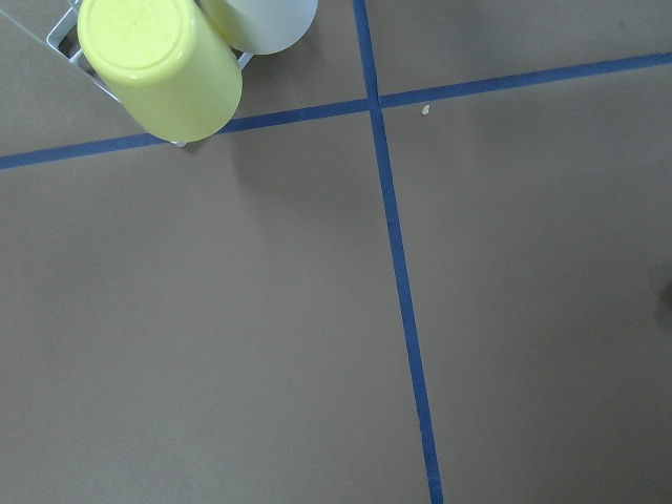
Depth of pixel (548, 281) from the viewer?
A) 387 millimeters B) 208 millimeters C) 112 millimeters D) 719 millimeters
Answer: A) 387 millimeters
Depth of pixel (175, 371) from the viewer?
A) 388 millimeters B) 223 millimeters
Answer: A) 388 millimeters
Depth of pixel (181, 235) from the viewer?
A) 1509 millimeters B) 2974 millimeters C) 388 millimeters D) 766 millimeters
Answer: C) 388 millimeters
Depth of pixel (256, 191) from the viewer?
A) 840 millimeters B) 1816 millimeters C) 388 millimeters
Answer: C) 388 millimeters
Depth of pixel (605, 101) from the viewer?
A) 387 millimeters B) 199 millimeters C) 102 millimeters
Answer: A) 387 millimeters
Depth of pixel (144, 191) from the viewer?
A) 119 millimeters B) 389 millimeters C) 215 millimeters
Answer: B) 389 millimeters
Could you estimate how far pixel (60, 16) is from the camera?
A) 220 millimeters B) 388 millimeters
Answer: B) 388 millimeters
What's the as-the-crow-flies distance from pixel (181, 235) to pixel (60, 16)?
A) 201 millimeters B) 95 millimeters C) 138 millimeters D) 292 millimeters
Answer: A) 201 millimeters
